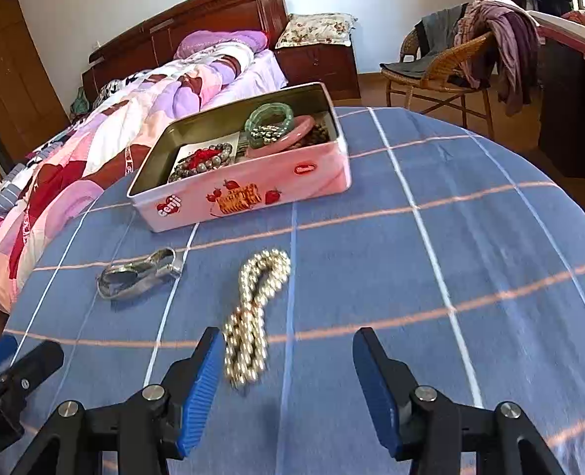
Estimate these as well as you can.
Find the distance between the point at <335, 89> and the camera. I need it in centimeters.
191.9 cm
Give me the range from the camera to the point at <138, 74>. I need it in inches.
71.4 in
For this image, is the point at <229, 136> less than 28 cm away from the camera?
No
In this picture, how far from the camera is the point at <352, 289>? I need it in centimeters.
17.8 cm
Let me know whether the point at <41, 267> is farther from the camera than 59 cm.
No
